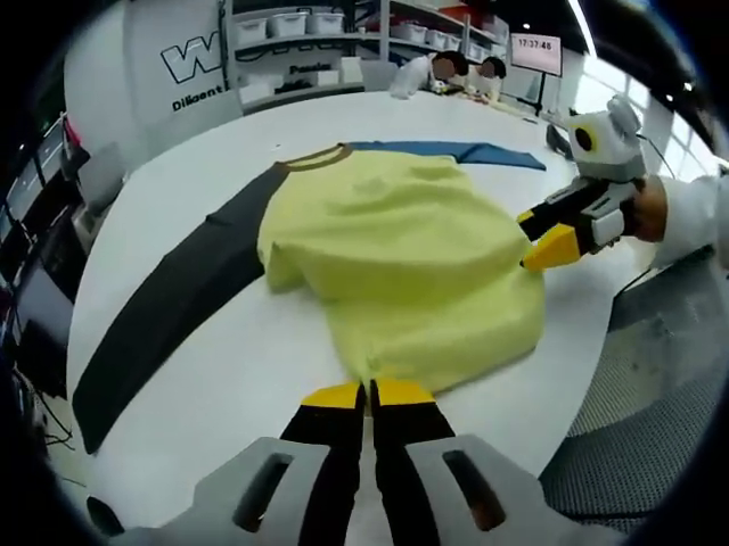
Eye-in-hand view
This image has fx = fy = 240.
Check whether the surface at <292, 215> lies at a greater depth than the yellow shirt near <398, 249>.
Yes
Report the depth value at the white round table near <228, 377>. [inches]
5.4 inches
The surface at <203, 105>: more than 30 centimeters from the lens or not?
Yes
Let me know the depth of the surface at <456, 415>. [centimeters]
12.6 centimeters
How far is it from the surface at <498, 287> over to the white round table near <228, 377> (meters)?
0.206 meters
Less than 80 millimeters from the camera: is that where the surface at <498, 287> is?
No
